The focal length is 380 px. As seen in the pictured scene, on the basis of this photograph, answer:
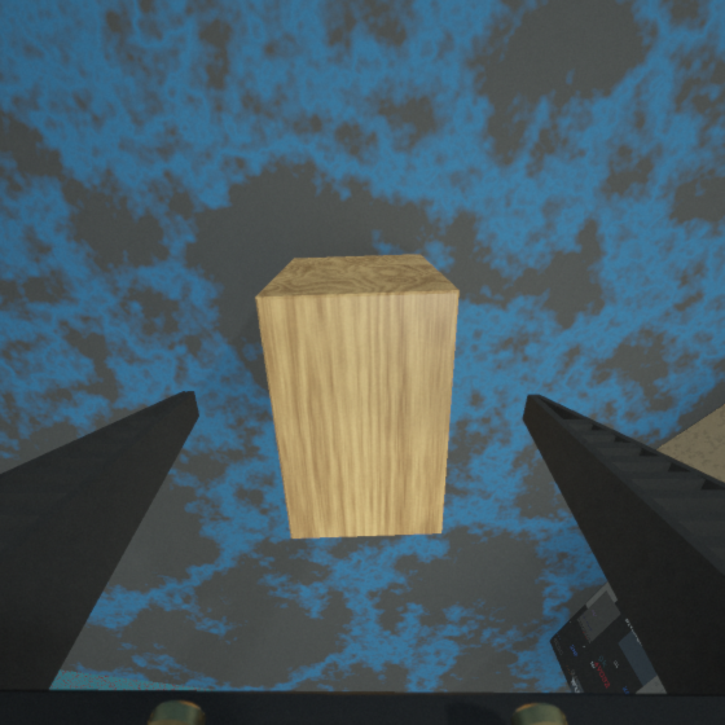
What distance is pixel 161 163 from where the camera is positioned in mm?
132

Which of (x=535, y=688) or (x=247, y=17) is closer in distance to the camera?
(x=247, y=17)

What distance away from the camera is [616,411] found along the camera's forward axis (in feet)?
0.576

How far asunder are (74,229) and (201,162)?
2.18 inches

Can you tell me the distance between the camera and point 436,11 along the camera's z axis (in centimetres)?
11.6

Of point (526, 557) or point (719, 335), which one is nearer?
point (719, 335)

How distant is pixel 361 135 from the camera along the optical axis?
129mm

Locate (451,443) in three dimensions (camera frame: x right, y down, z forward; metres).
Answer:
(0.043, 0.039, 0.182)

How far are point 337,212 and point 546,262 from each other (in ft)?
0.273

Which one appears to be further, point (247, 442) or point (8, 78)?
point (247, 442)

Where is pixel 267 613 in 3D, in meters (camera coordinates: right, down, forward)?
(-0.058, 0.152, 0.230)

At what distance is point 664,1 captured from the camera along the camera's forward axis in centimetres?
11.6

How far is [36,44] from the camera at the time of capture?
118 millimetres

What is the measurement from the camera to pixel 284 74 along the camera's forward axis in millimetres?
122

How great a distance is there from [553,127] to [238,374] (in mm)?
151

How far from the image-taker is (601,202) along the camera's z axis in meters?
0.139

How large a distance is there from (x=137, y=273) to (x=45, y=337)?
51 millimetres

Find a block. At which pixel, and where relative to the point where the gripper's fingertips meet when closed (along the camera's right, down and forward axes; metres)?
(360,391), offset (0.000, -0.006, -0.018)
